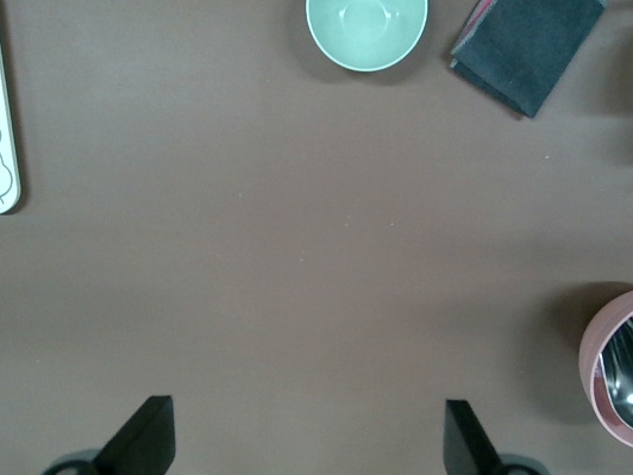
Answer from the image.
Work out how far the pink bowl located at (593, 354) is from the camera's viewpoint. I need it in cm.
It's about 48.3 centimetres away.
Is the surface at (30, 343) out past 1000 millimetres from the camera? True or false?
False
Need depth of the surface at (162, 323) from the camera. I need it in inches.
Around 23.5 inches.
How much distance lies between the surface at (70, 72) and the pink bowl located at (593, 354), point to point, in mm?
Straight line: 662 millimetres.
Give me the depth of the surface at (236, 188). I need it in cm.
The surface at (236, 188) sits about 55.2 centimetres away.
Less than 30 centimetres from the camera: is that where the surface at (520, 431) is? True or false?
False
